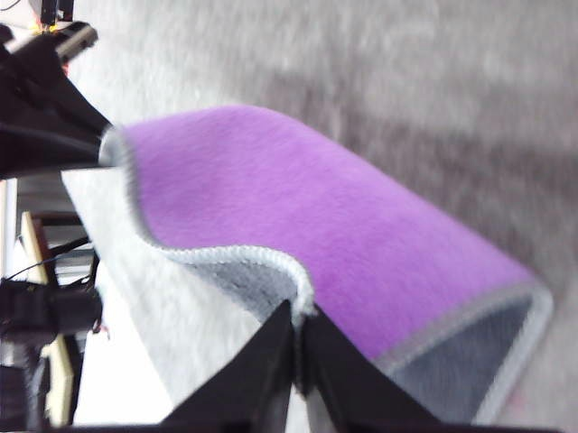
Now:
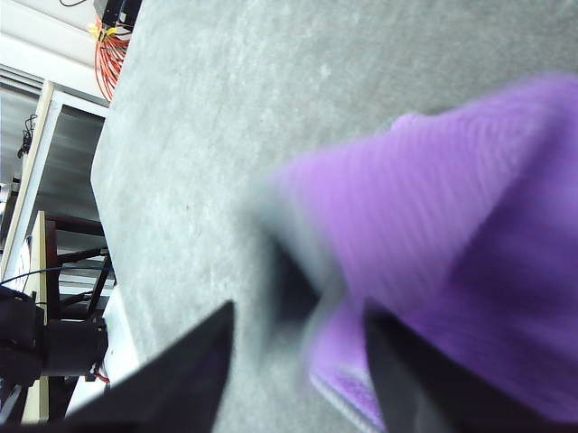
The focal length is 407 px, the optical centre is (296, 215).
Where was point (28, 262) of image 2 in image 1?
[25, 258]
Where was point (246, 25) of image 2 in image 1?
[151, 53]
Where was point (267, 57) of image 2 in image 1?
[167, 81]
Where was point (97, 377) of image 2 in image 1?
[101, 329]
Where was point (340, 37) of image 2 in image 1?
[203, 72]
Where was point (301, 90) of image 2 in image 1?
[188, 108]
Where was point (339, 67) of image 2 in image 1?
[205, 93]
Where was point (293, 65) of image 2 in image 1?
[182, 89]
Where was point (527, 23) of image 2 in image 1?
[274, 76]
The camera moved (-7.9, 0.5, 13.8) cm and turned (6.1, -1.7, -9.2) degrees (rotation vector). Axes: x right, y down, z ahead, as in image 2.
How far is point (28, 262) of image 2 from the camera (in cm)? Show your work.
Match in image 1: (25, 258)
Lens distortion: small
With the camera's turn undone = (25, 258) rotated by (-6.1, 1.7, 9.2) degrees = (32, 258)
Shift in x = 32 - 28 = 4 px, too small to triangulate
Estimated depth ≈ 125.0 cm
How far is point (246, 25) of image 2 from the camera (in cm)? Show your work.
Match in image 1: (151, 53)
Lens distortion: small
With the camera's turn undone = (151, 53) rotated by (-6.1, 1.7, 9.2) degrees = (193, 84)
Shift in y = 84 - 25 = 59 px
Pixels from centre = 84 - 215 = -131 px
Depth = (focal length × move down - pixels from centre × move ahead) / shift = (407 × 0.5 - (-131) × 13.8) / 59 = (203.5 - (-1807.8)) / 59 = 2011.3 / 59 = 34.1 cm
